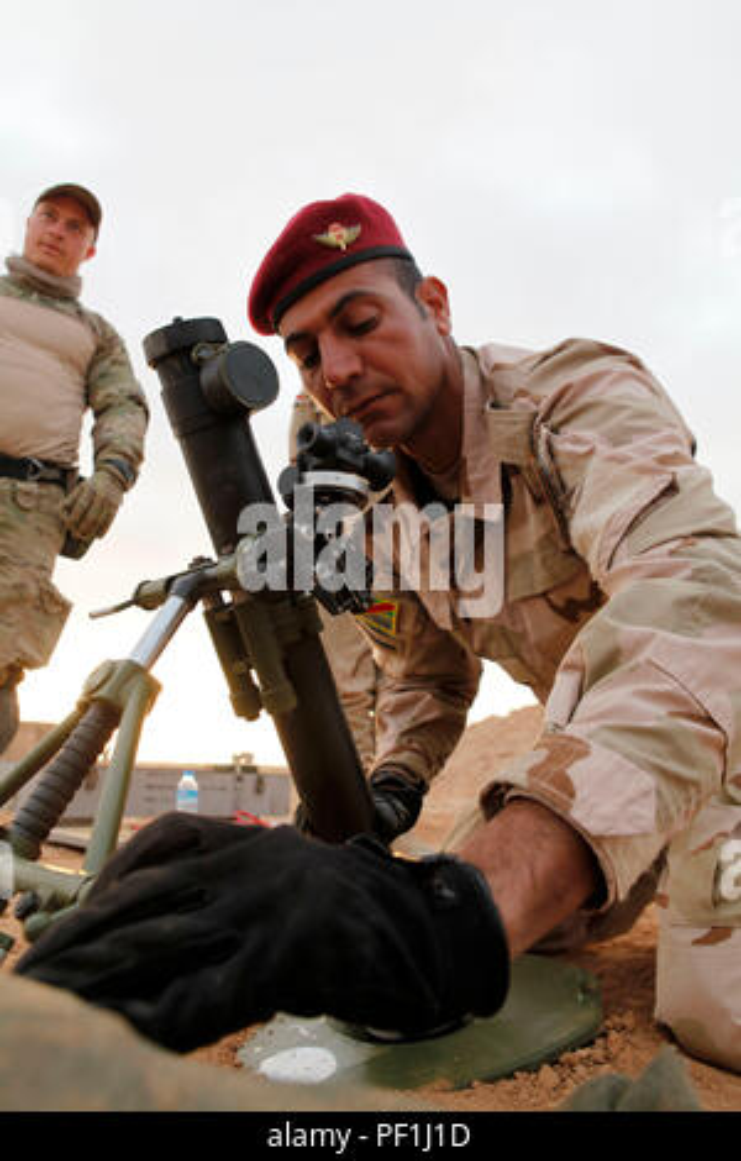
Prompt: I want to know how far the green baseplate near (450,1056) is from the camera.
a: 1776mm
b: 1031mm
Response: b: 1031mm

